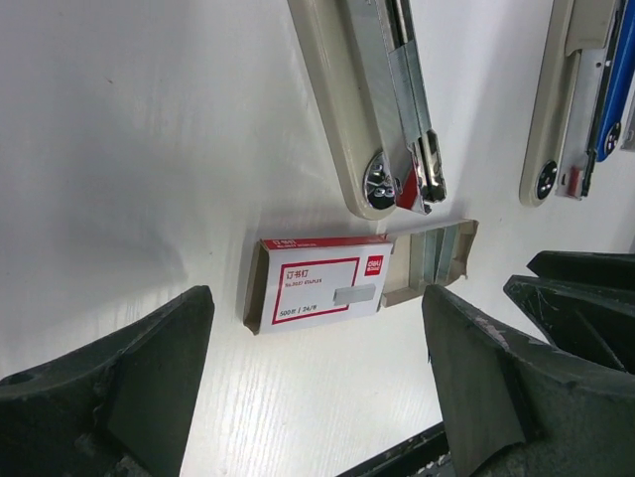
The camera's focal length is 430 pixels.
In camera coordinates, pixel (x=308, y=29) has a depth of 14.9 centimetres.
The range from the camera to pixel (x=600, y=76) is 24.9 centimetres.
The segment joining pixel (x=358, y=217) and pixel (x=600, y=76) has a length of 17.8 centimetres.
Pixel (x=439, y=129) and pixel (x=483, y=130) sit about 4.2 centimetres from each other.
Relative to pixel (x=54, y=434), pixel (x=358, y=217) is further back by 14.1 centimetres.
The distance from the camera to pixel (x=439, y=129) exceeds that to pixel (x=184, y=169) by 7.7 centimetres.
